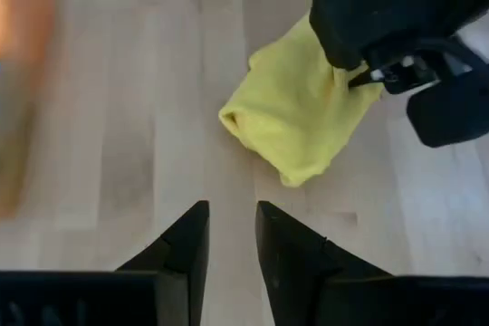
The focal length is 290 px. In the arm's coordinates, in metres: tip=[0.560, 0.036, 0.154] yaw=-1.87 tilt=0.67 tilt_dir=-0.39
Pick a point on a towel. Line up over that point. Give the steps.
Towel: at (294, 118)
Where the gripper would land: (207, 243)
Error right in the image: about 0.073 m
Error up in the image: about 0.100 m
Image right, in the arm's axes = (cos(yaw), sin(yaw)) = (cos(-1.87), sin(-1.87)) = (-0.295, -0.956)
Image up, in the arm's axes = (-sin(yaw), cos(yaw)) = (0.956, -0.295)
Move = error right * image right + error up * image up = 0.073 * (-0.295, -0.956) + 0.100 * (0.956, -0.295) = (0.074, -0.099) m
Target = tip + move = (0.560, 0.036) + (0.074, -0.099) = (0.634, -0.063) m
Distance to move = sqrt(0.074^2 + (-0.099)^2) = 0.124 m
Lined up already (within 0.02 m)? 0.124 >= 0.02, so no
